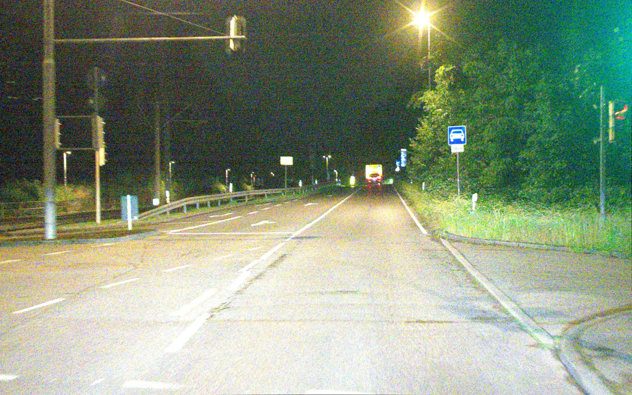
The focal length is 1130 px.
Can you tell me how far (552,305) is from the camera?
46.1ft

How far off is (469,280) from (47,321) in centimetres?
749

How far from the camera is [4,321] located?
12547 millimetres

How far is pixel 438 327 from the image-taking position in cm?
1218

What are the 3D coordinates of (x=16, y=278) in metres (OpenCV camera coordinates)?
(-4.76, 1.35, 18.05)

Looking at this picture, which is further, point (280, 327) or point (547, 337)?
point (280, 327)

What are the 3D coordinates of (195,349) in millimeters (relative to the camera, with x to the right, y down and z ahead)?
(-1085, 1421, 10334)

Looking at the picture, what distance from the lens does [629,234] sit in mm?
23827

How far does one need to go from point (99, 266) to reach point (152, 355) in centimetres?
1071

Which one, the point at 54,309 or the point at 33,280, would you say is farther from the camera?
the point at 33,280

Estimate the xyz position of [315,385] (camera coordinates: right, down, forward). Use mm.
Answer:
(11, 1463, 8658)

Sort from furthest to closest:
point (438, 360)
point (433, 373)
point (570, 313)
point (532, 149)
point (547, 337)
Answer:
point (532, 149)
point (570, 313)
point (547, 337)
point (438, 360)
point (433, 373)

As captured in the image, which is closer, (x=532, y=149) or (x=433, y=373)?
(x=433, y=373)

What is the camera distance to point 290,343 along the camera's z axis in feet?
35.4

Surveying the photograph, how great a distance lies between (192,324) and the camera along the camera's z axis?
12.4 meters

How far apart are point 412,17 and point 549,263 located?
5759 cm

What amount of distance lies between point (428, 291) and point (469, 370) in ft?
22.2

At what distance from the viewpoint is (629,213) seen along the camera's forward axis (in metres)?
29.4

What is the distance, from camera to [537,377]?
29.9ft

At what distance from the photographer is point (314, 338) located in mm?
11343

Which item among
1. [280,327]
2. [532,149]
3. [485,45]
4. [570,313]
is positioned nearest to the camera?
[280,327]

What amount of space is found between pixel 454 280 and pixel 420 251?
7.03 metres

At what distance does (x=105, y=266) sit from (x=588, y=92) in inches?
669
